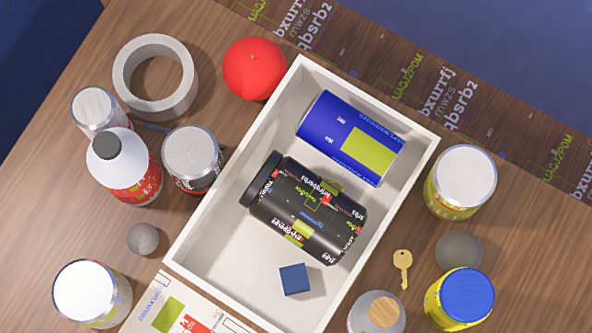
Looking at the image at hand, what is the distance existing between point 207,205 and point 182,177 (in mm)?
59

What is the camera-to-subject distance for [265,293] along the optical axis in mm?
1212

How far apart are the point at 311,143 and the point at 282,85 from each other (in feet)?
0.283

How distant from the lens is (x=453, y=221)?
4.018 feet

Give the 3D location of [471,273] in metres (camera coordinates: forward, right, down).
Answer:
(1.070, 0.190, 0.116)

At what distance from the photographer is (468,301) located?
106.4 centimetres

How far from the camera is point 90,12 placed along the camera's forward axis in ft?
5.511

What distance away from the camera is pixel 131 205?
48.60 inches

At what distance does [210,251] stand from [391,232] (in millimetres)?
226

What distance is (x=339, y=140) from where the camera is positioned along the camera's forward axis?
3.731ft

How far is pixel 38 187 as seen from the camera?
1.248 metres

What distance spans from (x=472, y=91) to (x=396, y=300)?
916 mm

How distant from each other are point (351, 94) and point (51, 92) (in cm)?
39.1

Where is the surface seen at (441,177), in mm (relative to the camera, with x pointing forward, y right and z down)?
(1130, 167, 12)

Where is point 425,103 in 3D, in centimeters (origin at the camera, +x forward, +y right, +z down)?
(189.8, 24.9, -12.1)

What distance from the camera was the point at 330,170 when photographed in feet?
4.079

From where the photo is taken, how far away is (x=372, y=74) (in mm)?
1912

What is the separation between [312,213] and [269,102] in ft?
0.518
